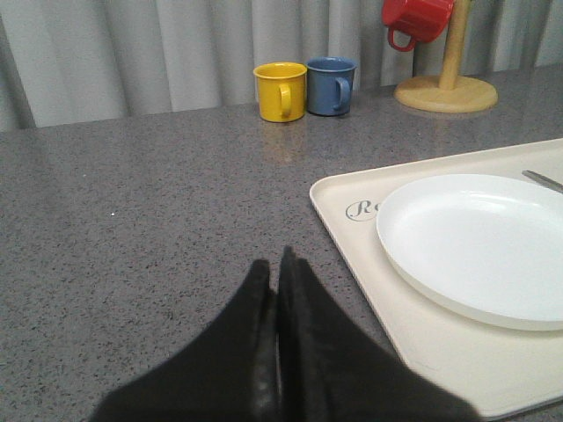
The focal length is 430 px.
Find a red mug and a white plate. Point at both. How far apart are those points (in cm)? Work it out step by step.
Red mug: at (420, 19), depth ≈ 57.4 cm
White plate: at (473, 241), depth ≈ 36.2 cm
Difference across the image ≈ 27.0 cm
Depth difference = 57.4 - 36.2 = 21.2 cm
Total distance = sqrt(difference across the image^2 + depth difference^2) = sqrt(27.0^2 + 21.2^2) = 34.3 cm
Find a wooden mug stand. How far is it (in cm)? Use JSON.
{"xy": [449, 92], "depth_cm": 65.9}
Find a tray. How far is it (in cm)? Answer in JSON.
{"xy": [505, 369], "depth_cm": 26.0}
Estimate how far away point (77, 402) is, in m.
0.26
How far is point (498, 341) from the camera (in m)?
0.28
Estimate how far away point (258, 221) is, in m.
0.41
